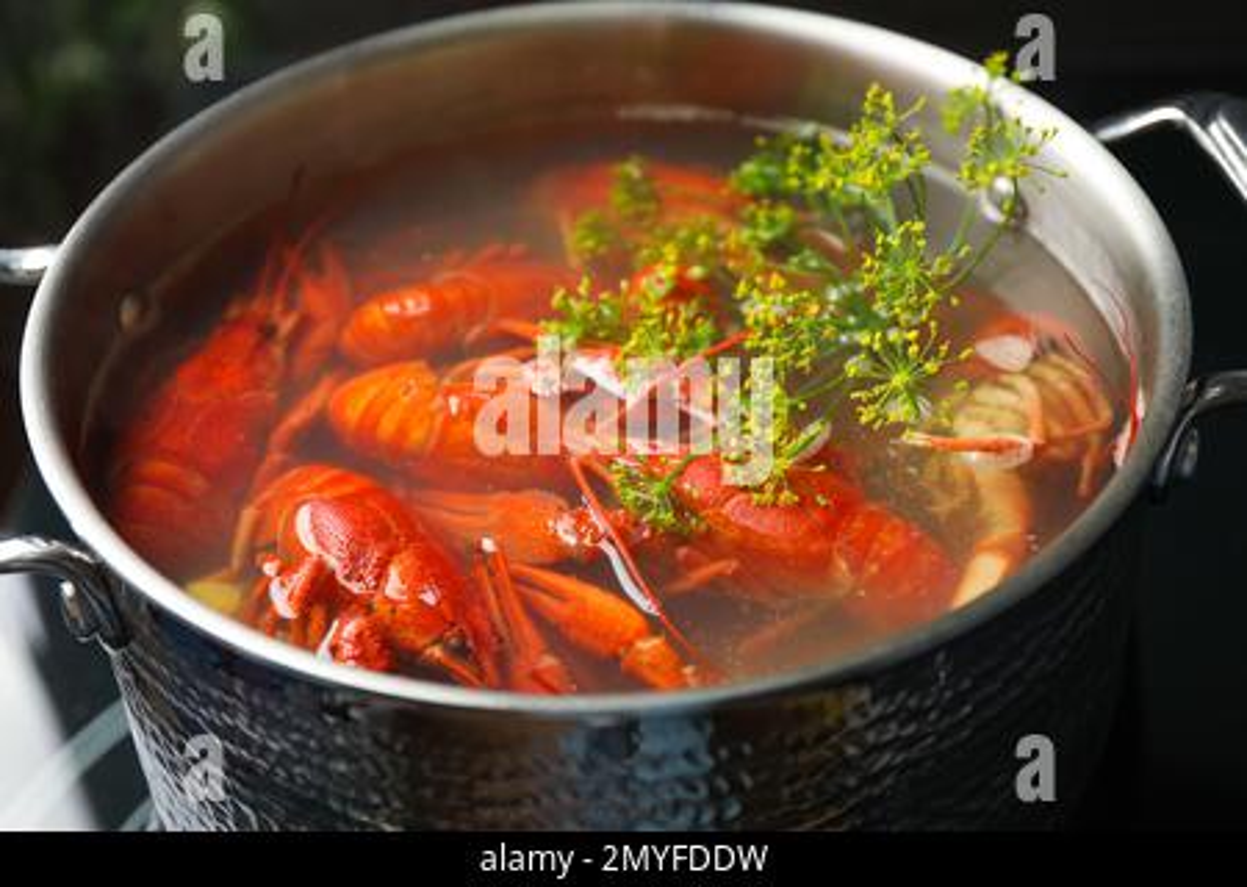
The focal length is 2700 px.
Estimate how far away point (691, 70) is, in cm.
60.5
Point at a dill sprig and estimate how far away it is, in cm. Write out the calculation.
Position in the image: (807, 275)
Edge pixels: (613, 469), (1046, 131)
Size in the image = sqrt((1046 - 613)**2 + (469 - 131)**2) = 549 px
Physical size ~ 11.0 cm
Depth = focal length * physical size / size in the image = 2700 * 11.0 / 549 = 54.1 cm
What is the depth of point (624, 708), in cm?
42.6
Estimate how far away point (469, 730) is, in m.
0.43
